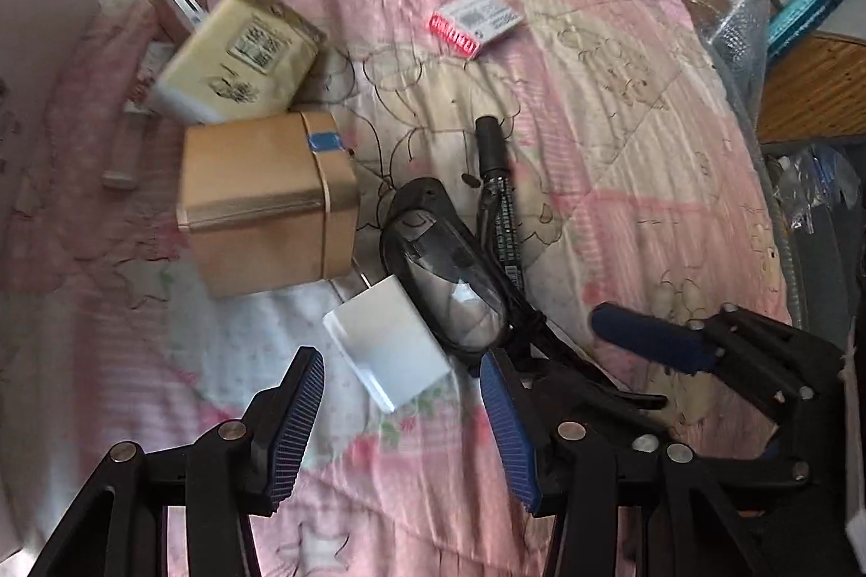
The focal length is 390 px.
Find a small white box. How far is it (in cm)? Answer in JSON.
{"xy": [386, 340], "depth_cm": 13.4}
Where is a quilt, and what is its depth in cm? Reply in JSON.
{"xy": [589, 114], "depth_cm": 24.0}
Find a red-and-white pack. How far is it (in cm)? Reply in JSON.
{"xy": [477, 18], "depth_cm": 20.8}
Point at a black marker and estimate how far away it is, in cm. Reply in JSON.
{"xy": [498, 195], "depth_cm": 18.0}
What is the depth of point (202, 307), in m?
0.132
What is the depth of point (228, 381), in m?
0.128
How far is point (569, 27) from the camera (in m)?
0.275
